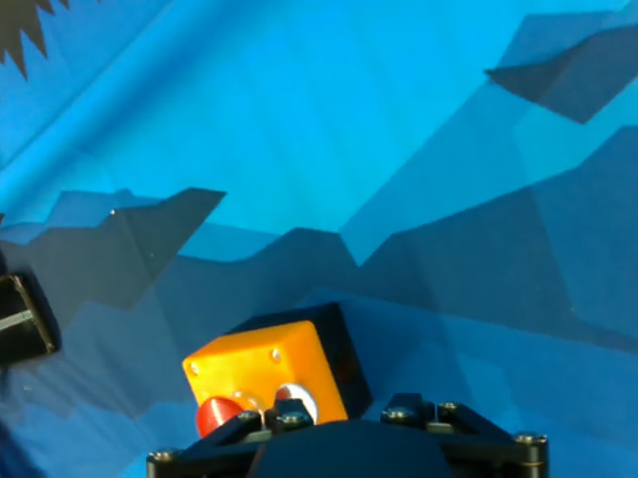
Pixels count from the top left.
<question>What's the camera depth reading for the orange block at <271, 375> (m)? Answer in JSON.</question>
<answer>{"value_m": 0.330}</answer>
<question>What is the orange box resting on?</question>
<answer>The orange box is resting on a blue surface with a jagged pattern.</answer>
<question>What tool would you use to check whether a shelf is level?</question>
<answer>A spirit level</answer>
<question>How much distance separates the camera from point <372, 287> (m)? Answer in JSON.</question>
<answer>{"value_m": 0.358}</answer>
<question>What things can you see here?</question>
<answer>An orange and black box, a black gripper, a dark object at the left edge, and blue patterned fabric or sheet</answer>
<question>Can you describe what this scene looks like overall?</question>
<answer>The camera looks down at a blue surface with jagged, mountain-like shapes in darker blue and grey. A black gripper reaches in from the bottom edge, close to an orange and black box with a red button-like part. Part of another dark object shows at the left edge.</answer>
